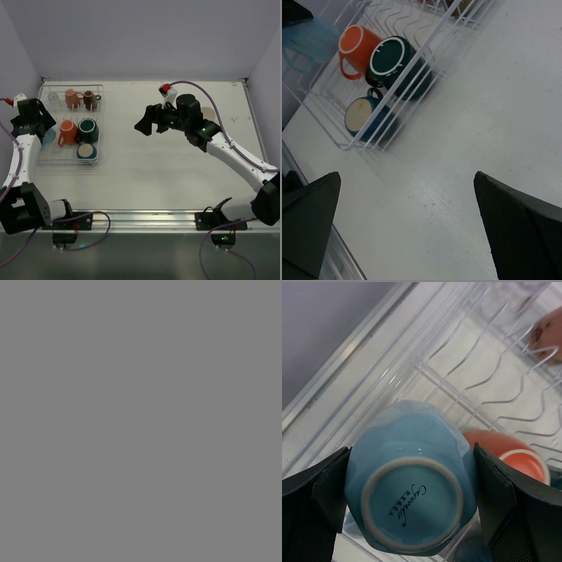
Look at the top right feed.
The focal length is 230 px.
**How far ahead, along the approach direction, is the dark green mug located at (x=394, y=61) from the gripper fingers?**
Something like 10.0 inches.

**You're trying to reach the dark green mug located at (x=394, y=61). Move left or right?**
I'd say left.

